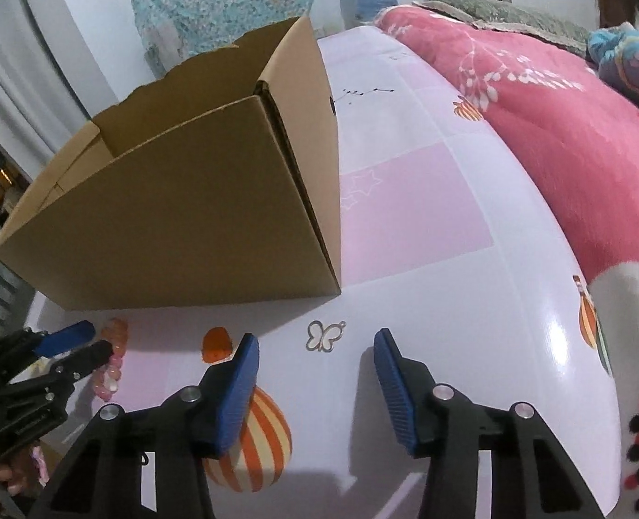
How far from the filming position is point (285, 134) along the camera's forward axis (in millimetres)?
78

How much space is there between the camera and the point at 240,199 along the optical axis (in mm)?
94

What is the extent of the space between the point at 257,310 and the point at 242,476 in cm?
9.2

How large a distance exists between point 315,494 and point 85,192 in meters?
0.159

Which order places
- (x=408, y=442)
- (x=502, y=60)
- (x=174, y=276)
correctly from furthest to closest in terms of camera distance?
(x=502, y=60) → (x=174, y=276) → (x=408, y=442)

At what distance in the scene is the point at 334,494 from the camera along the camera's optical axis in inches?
3.70

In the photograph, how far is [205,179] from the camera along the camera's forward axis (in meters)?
0.086

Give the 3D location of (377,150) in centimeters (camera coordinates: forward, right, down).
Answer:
(20.7, 4.4, -8.3)

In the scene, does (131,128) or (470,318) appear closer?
(470,318)

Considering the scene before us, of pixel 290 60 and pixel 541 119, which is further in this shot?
pixel 541 119

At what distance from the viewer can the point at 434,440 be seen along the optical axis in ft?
0.198

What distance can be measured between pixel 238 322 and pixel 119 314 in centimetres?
11.6

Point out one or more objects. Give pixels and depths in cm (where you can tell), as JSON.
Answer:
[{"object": "pink blanket", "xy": [574, 146]}, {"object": "butterfly charm", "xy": [325, 335], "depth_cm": 14.1}]

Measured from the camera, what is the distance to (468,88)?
9.38 inches

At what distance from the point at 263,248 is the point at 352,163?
122 millimetres

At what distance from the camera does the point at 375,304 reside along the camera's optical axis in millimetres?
142

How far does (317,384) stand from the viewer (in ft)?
0.417

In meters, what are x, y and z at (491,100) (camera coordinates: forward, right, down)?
(0.207, 0.163, -0.152)
